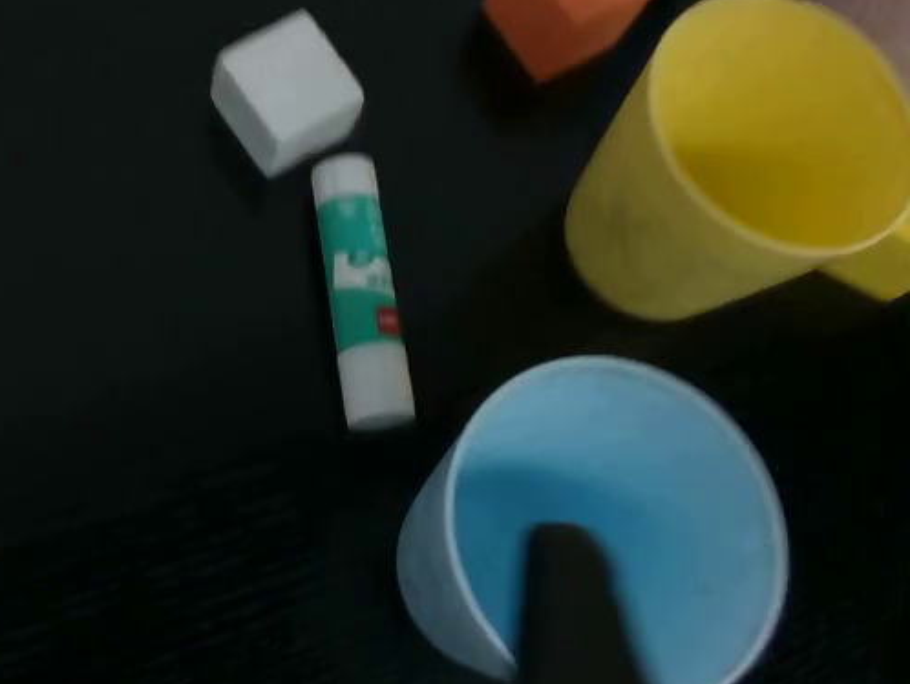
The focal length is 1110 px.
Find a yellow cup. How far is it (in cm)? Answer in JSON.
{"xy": [737, 149], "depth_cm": 34.9}
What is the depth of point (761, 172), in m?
0.345
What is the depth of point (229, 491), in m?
0.322
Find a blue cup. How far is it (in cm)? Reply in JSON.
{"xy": [655, 505], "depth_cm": 29.3}
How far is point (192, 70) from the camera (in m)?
0.380
